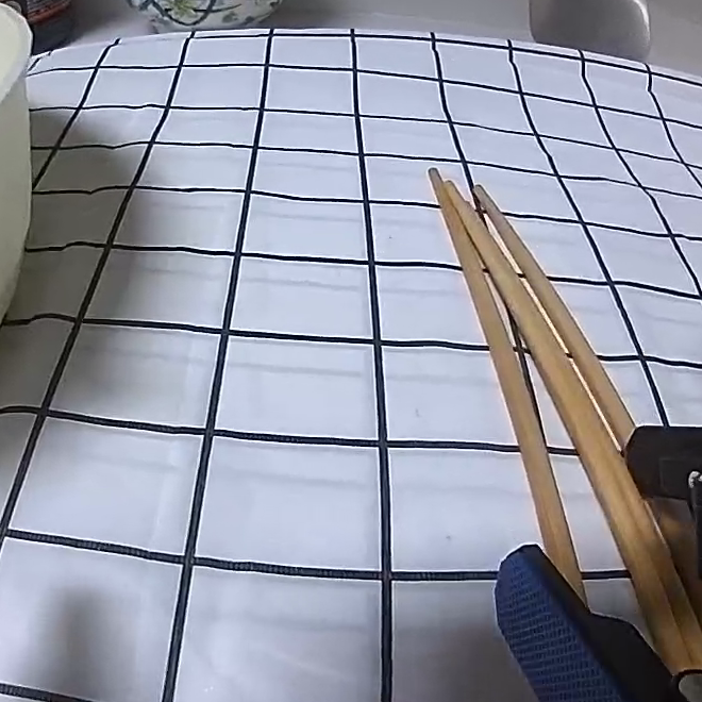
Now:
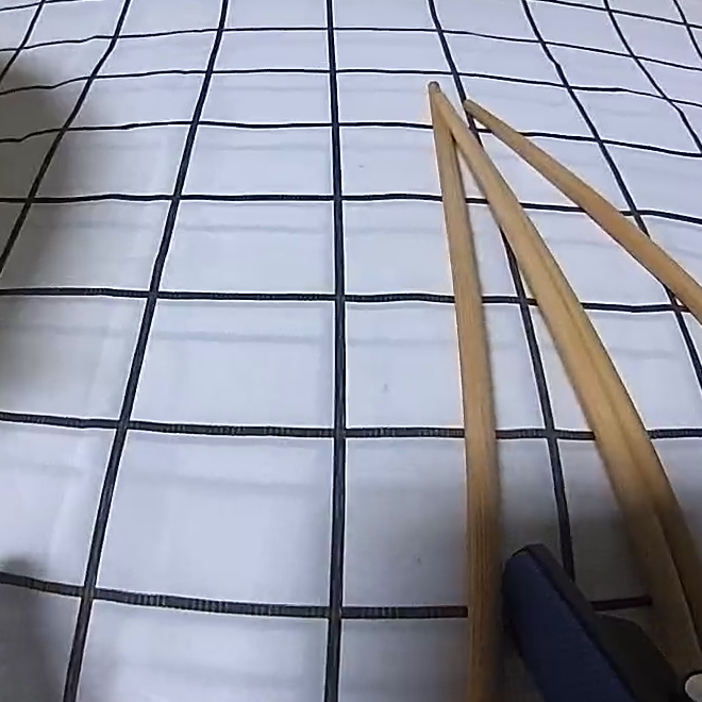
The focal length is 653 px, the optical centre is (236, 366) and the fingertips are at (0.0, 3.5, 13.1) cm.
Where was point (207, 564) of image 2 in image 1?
[288, 539]
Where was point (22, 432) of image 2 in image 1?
[122, 435]
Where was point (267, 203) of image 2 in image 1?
[314, 264]
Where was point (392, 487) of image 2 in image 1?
[426, 485]
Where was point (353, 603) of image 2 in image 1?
[400, 570]
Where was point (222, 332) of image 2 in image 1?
[285, 365]
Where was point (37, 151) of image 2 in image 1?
[110, 204]
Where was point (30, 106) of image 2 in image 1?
[95, 163]
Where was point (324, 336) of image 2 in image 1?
[367, 372]
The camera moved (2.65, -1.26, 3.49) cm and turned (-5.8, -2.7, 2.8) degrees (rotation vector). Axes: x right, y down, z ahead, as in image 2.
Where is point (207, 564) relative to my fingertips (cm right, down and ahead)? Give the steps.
In image 1: (288, 539)
Lens distortion: small
With the camera's turn undone = (288, 539) rotated by (5.8, 2.7, -2.8) degrees = (324, 467)
Disparity in x = 324 - 207 = 117 px
Pixels from centre = 324 - 236 = 88 px
Depth = (focal length * move right - pixels from centre * move ahead) / disparity = (653 * 2.65 - 88 * 3.49) / 117 = (1730.45 - 307.12) / 117 = 1423.33 / 117 = 12.2 cm
Right of the camera = (x - centre x) * depth / focal length = (207 - 236) * 12.2 / 653 = -0.5 cm
Down from the camera = (y - centre y) * depth / focal length = (564 - 366) * 12.2 / 653 = 3.7 cm
Offset = (right, down, depth) - fingertips = (-0.5, 3.7, 12.2) - (0.0, 3.5, 13.1) = (-0.5, 0.2, -0.9) cm
Between the fingers? yes
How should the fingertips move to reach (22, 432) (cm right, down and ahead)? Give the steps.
In image 1: (122, 435)
Lens distortion: small
With the camera's turn undone = (122, 435) rotated by (5.8, 2.7, -2.8) degrees = (156, 373)
Disparity in x = 156 - 22 = 134 px
Pixels from centre = 156 - 236 = -80 px
Depth = (focal length * move right - pixels from centre * move ahead) / disparity = (653 * 2.65 - (-80) * 3.49) / 134 = (1730.45 - (-279.2)) / 134 = 2009.65 / 134 = 15.0 cm
Right of the camera: about -5.1 cm
Down from the camera: about 1.6 cm
Offset = (right, down, depth) - fingertips = (-5.1, 1.6, 15.0) - (0.0, 3.5, 13.1) = (-5.1, -1.9, 1.9) cm
Between the fingers? no
